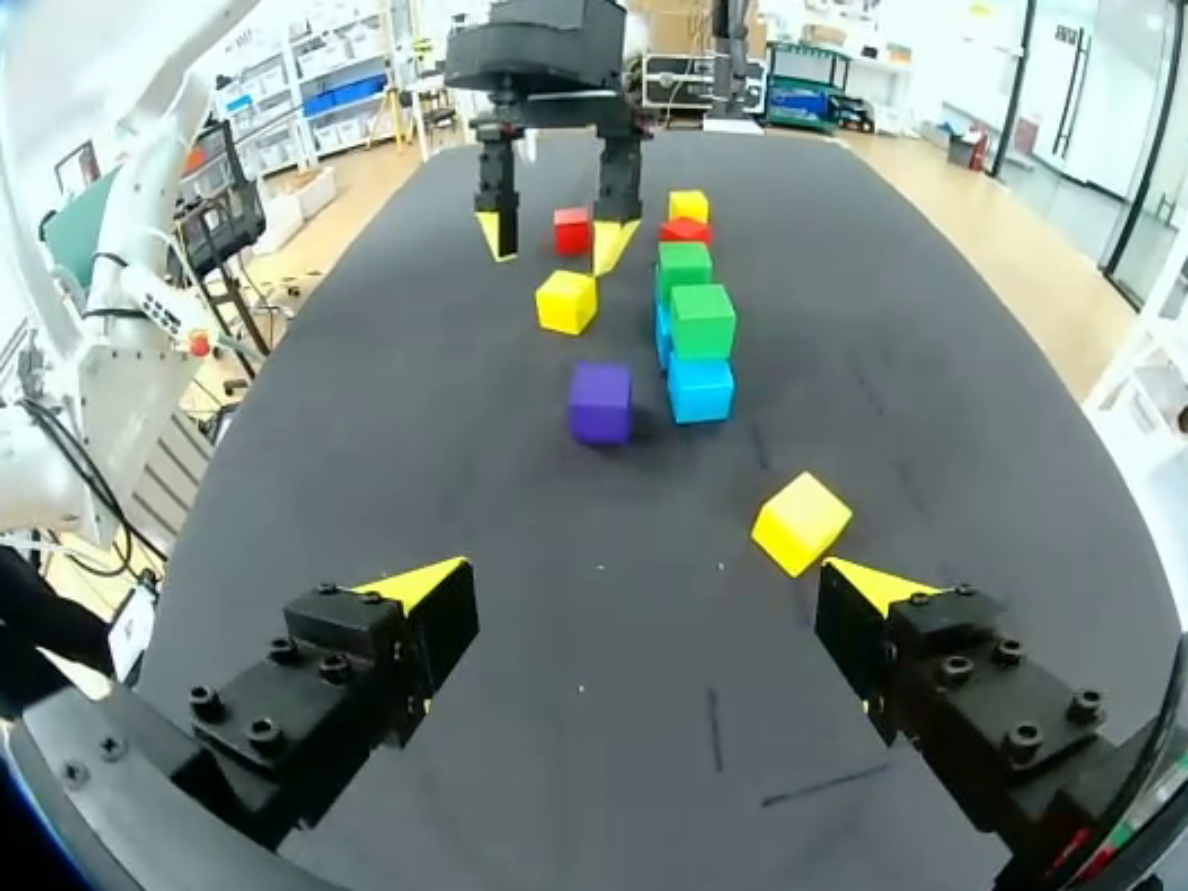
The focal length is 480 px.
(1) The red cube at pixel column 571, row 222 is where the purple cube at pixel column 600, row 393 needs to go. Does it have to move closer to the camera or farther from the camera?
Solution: farther
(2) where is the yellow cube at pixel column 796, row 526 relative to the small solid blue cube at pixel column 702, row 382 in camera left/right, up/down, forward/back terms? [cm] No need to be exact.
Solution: 4 cm to the right; 6 cm down; 6 cm back
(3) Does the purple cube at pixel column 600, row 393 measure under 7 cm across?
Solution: yes
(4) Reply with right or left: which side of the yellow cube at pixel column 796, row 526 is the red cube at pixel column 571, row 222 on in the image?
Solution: left
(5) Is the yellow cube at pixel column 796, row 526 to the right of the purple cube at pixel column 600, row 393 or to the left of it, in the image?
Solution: right
